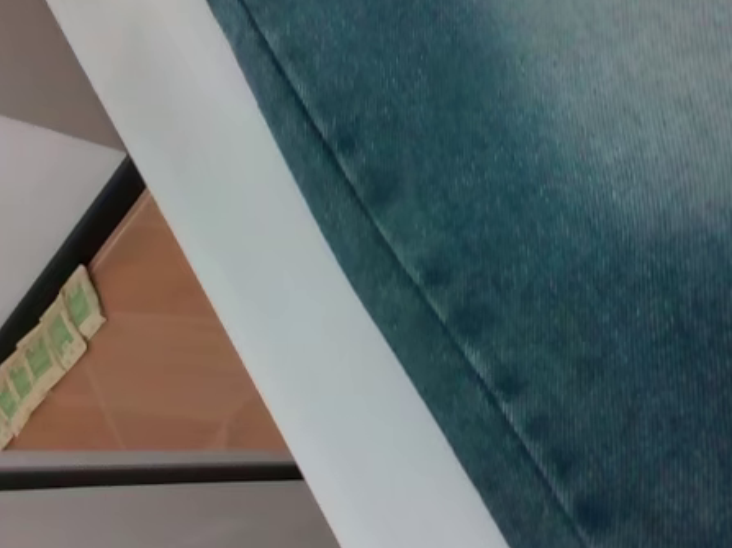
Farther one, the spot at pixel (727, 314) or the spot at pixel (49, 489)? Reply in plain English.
The more distant is the spot at pixel (49, 489).
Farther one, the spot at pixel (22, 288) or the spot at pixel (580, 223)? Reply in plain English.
The more distant is the spot at pixel (22, 288).
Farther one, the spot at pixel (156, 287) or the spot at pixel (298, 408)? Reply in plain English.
The more distant is the spot at pixel (156, 287).
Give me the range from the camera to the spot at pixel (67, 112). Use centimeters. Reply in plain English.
The depth is 144.4 cm.
